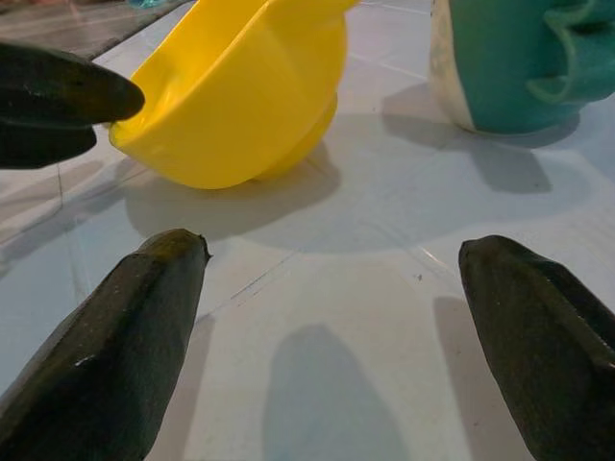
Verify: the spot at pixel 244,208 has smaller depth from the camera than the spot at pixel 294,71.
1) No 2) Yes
1

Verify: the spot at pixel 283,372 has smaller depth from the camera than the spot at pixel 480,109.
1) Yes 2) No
1

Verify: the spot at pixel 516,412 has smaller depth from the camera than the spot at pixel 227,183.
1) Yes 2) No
1

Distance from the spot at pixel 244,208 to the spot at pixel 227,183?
0.5 in.

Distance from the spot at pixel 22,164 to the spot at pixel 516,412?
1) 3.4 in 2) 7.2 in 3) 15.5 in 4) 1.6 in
2

